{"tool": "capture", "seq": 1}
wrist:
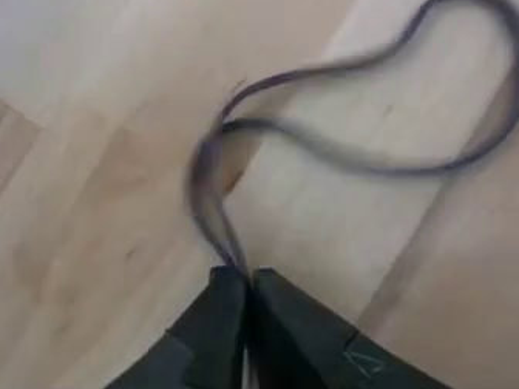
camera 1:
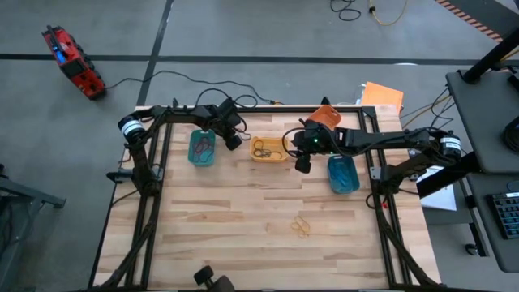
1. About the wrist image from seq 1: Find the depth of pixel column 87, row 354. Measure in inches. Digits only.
4.1
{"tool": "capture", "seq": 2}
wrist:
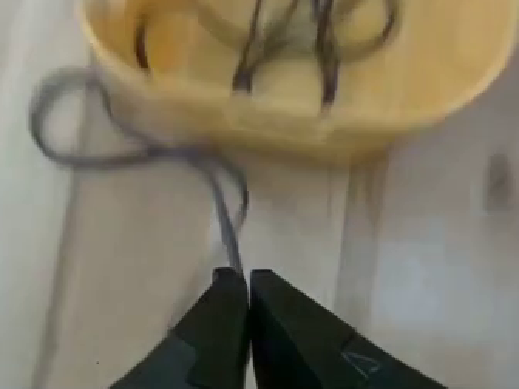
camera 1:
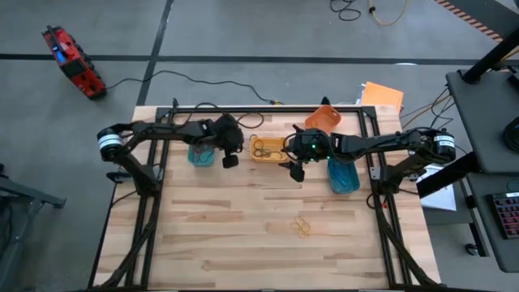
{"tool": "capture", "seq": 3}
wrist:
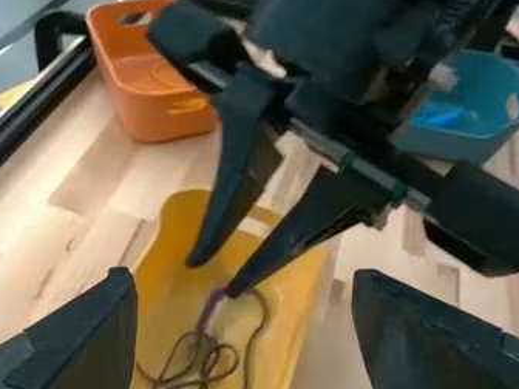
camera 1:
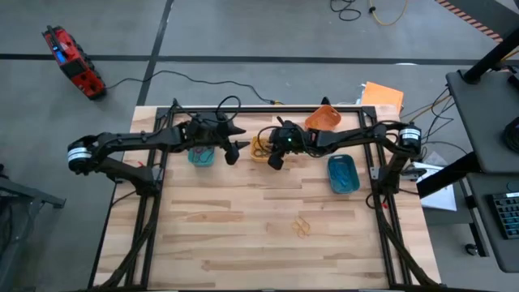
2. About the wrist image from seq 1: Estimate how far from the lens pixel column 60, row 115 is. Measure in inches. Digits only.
4.2
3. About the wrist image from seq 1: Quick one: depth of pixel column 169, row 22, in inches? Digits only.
4.3
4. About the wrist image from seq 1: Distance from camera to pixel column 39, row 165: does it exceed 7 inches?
No
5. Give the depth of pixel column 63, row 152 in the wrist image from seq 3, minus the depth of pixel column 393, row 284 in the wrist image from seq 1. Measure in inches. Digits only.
11.5
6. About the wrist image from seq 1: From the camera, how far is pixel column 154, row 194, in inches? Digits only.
4.2
